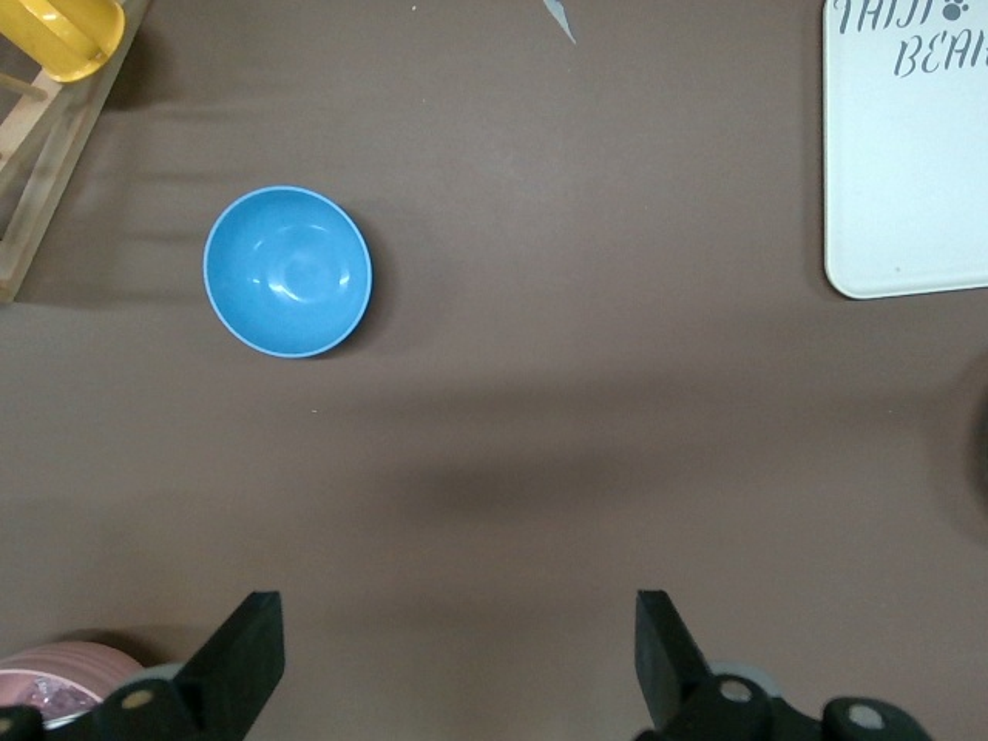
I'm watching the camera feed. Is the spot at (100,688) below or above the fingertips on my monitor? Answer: The spot at (100,688) appears below the fingertips in the photo.
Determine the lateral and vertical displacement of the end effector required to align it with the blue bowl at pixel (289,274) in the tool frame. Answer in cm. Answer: The alignment correction needed for the blue bowl at pixel (289,274) in the gripper's frame is 17.1 centimetres left and 12.0 centimetres up.
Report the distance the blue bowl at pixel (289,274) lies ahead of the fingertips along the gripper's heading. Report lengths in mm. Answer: About 361 millimetres along the axis.
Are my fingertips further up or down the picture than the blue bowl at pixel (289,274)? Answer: In the picture, the fingertips appear further down.
